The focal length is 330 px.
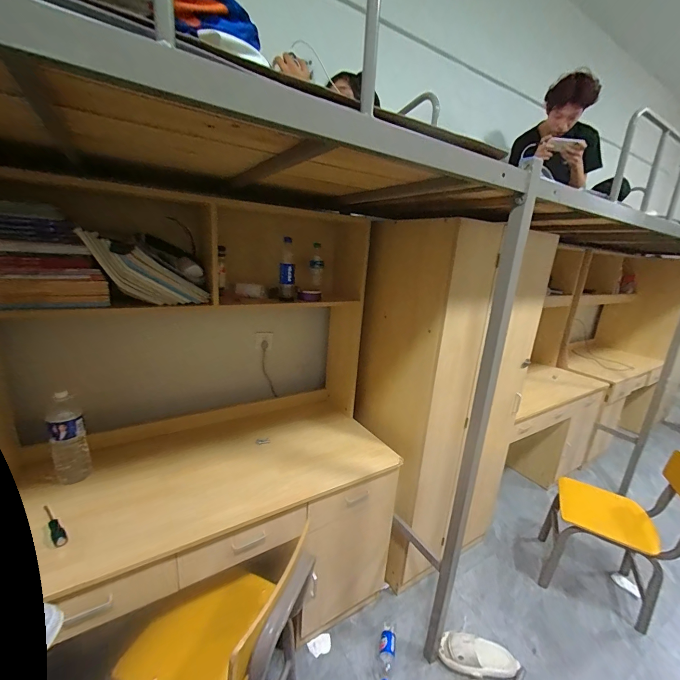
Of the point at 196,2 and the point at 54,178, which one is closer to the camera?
the point at 196,2

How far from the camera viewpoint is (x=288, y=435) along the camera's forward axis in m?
1.344

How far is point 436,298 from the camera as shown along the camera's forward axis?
1.190 metres

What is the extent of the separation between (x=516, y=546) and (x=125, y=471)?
1841 mm

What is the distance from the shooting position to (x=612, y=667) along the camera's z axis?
47.19 inches

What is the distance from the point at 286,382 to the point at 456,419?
791 mm

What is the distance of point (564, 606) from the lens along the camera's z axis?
56.03 inches

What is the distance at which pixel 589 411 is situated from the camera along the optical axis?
211.1 cm

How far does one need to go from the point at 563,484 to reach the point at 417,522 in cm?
87.0

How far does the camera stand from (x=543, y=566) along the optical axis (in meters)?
1.548

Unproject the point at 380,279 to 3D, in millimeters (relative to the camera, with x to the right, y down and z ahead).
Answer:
(171, -256, 1387)

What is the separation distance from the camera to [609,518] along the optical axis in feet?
4.822

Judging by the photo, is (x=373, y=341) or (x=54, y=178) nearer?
(x=54, y=178)

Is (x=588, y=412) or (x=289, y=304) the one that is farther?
(x=588, y=412)

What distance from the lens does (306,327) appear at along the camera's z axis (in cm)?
153.9

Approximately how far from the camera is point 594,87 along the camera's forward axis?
4.787 ft

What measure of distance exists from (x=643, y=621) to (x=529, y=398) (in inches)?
37.71

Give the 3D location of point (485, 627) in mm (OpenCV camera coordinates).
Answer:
(599, 1180, 1356)

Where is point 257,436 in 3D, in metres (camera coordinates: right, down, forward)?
(-0.326, 0.384, 1.311)

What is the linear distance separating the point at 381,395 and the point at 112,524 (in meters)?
1.019

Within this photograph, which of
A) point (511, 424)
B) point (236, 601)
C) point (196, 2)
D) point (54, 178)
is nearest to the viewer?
point (196, 2)

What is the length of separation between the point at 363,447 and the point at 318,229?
0.894m

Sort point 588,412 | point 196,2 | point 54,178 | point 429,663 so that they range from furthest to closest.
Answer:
point 588,412 → point 429,663 → point 54,178 → point 196,2
